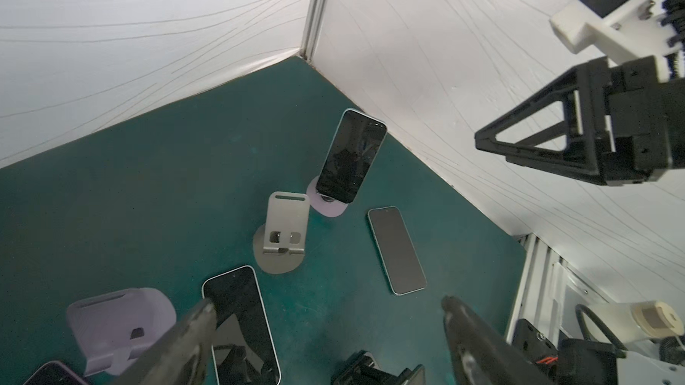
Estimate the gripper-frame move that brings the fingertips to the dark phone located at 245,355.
left 10.7 centimeters, down 26.1 centimeters, forward 13.1 centimeters
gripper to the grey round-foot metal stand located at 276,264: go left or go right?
left
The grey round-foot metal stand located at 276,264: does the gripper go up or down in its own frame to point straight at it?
down
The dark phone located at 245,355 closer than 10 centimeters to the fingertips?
no
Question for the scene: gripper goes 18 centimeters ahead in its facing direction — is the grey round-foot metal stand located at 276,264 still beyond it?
yes
